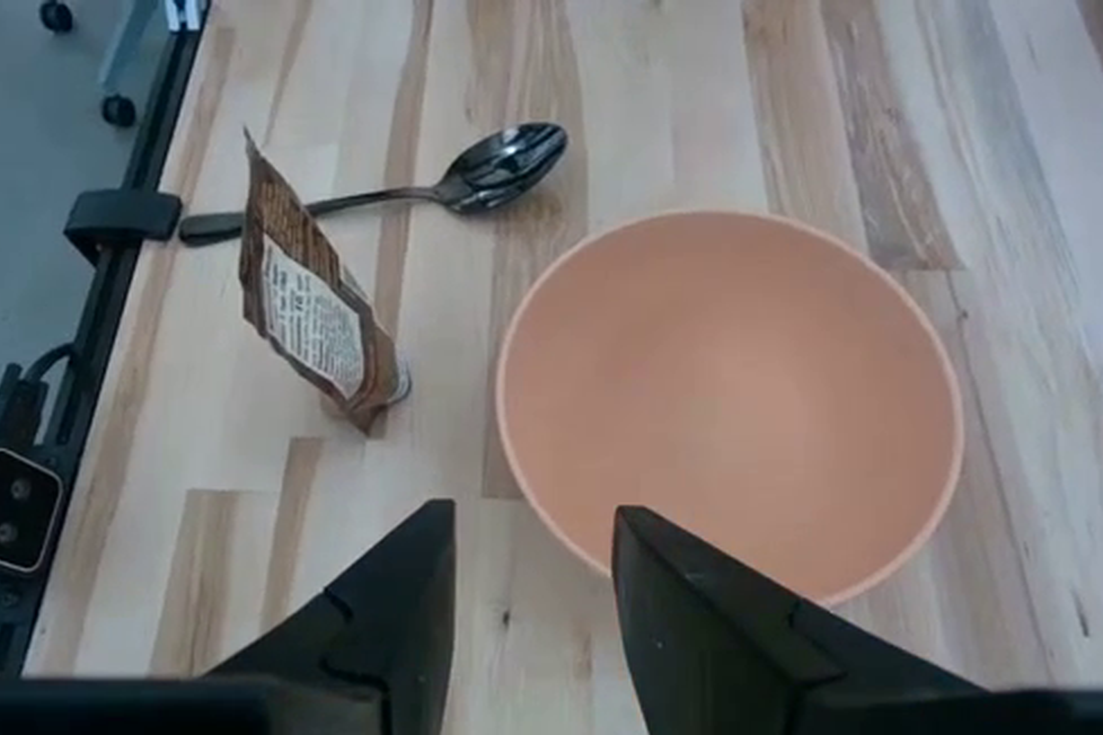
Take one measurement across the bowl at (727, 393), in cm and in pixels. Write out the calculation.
Actual size ≈ 14.8 cm
Opposite edges: (500, 367), (962, 433)
Size in the image = √((962 − 500)² + (433 − 367)²) = 467 px
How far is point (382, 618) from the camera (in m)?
0.07
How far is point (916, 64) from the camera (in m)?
0.39
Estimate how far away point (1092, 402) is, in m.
0.30
